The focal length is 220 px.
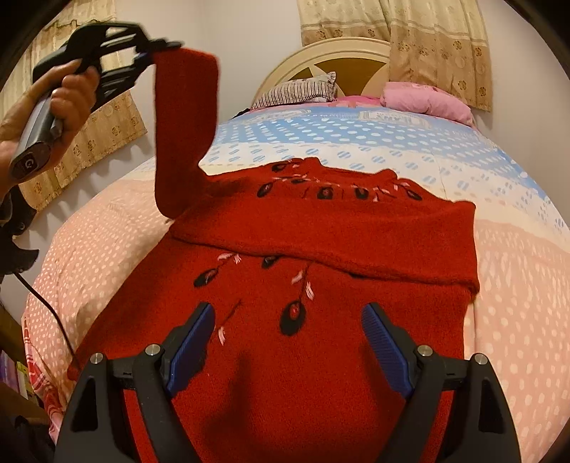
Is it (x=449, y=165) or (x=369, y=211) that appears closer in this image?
(x=369, y=211)

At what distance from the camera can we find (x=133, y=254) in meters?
0.278

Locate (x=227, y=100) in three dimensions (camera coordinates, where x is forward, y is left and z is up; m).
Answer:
(1.897, 0.644, 1.530)

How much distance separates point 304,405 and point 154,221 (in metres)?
0.378

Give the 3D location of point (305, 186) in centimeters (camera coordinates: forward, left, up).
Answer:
(30.0, -2.4, 8.3)

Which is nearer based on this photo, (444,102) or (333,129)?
(333,129)

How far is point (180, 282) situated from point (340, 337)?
0.167 m

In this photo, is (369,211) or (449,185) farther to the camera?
(449,185)

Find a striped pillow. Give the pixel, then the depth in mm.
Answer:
(299,88), 1308 mm

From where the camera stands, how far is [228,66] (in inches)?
63.55

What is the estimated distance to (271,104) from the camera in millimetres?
1419

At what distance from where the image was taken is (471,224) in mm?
198

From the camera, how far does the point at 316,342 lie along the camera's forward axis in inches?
5.71

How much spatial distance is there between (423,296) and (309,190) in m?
0.203

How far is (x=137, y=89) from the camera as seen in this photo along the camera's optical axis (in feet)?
3.757

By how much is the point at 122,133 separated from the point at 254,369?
6.294ft

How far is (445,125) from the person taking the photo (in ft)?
2.250

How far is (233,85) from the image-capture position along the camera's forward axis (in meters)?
1.747

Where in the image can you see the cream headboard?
[342,53]

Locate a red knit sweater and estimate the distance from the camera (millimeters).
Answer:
(320, 249), 202 millimeters
